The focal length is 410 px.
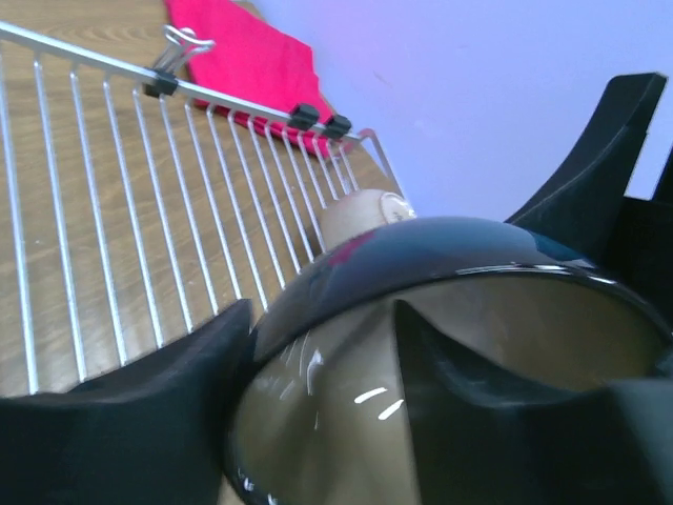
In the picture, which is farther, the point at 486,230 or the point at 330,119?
the point at 330,119

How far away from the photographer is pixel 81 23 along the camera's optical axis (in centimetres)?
40.8

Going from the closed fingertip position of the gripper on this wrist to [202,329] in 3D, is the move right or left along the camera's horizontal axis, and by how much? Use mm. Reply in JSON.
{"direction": "left", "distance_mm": 31}

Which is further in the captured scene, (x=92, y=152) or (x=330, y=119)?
(x=330, y=119)

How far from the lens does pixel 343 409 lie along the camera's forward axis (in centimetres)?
15.2

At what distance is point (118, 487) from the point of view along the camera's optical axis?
0.06 m

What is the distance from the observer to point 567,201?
0.17 m

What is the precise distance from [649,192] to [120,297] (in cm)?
62.6

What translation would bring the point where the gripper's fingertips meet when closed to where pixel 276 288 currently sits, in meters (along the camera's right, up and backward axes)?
(-0.058, -0.013, -0.268)

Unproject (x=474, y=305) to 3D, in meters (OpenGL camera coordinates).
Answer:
(0.048, -0.017, -0.146)

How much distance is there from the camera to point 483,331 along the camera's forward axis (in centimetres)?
15.0

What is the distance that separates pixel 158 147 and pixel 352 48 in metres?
0.40

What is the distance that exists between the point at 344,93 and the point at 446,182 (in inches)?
9.08

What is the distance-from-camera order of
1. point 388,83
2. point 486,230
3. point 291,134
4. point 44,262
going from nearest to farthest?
point 486,230 → point 44,262 → point 291,134 → point 388,83

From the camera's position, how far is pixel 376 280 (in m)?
0.11

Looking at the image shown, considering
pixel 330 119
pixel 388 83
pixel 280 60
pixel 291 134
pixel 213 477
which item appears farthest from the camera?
pixel 388 83

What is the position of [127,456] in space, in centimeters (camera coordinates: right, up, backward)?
(-3.2, -3.0, -6.1)

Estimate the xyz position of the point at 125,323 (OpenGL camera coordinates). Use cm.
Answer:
(-15.9, -4.9, -30.5)

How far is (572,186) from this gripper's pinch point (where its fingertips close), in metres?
0.12

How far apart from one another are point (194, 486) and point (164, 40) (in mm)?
526

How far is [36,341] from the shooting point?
262mm

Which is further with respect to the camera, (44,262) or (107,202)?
(107,202)

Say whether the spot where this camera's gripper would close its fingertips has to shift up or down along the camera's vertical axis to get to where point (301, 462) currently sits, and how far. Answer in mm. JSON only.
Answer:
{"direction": "down", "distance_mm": 54}

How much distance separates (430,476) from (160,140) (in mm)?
409

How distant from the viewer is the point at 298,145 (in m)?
0.55

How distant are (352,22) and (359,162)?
0.730 feet

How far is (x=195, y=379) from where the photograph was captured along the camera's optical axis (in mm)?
88
